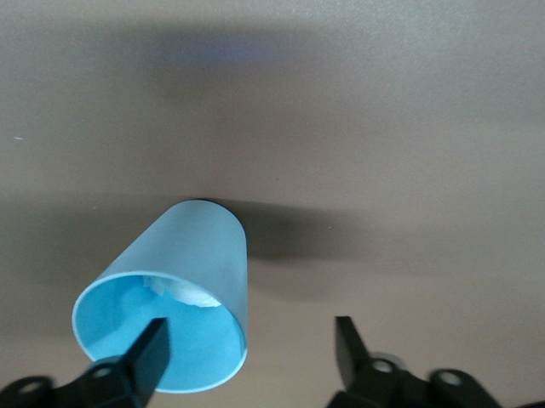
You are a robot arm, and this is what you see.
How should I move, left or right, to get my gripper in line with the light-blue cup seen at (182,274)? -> left
